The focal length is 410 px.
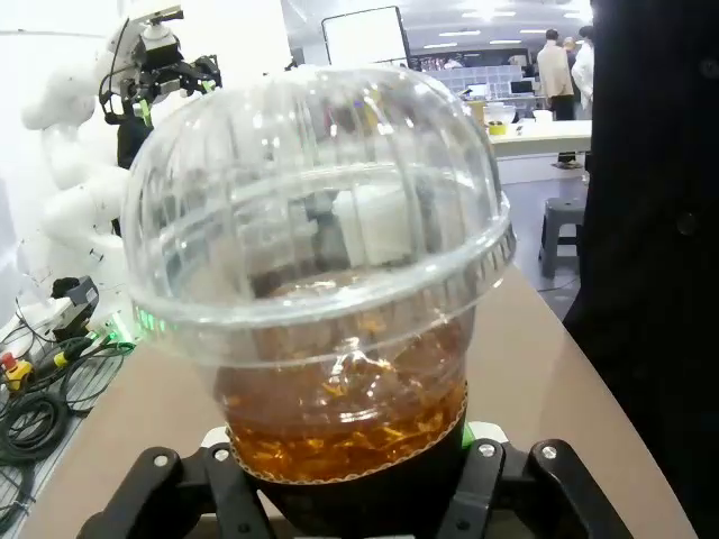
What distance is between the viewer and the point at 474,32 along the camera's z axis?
4426 millimetres

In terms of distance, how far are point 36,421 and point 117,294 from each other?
1.143ft

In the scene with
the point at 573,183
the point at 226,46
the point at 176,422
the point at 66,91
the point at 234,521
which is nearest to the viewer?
the point at 234,521

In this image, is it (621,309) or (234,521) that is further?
(621,309)

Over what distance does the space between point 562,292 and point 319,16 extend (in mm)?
4086

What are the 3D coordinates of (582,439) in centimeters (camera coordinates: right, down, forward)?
(18.5, 13.3, 28.8)

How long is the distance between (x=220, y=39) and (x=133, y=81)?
8.909 ft

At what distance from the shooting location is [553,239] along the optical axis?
2201 mm

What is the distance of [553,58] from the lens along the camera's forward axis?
403.6cm

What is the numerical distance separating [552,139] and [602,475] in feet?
5.923

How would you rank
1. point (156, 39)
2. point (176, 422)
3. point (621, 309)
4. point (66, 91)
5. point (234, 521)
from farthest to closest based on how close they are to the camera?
1. point (66, 91)
2. point (156, 39)
3. point (176, 422)
4. point (621, 309)
5. point (234, 521)

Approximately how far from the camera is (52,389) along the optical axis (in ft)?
2.314

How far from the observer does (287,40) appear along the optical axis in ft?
12.362

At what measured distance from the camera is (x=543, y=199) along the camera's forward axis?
11.562 feet

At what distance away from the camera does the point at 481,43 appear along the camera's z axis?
4514 millimetres

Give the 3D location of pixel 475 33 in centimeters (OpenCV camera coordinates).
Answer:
(148.1, -320.9, 443.7)

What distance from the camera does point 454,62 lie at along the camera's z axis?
4.653 m

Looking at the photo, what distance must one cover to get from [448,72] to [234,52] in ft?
10.129

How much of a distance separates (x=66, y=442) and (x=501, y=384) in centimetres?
73.5

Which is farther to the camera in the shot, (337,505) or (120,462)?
(120,462)

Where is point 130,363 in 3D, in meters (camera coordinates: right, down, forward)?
(-0.339, 0.120, 0.525)

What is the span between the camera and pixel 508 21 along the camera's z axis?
4321mm

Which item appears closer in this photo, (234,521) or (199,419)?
(234,521)
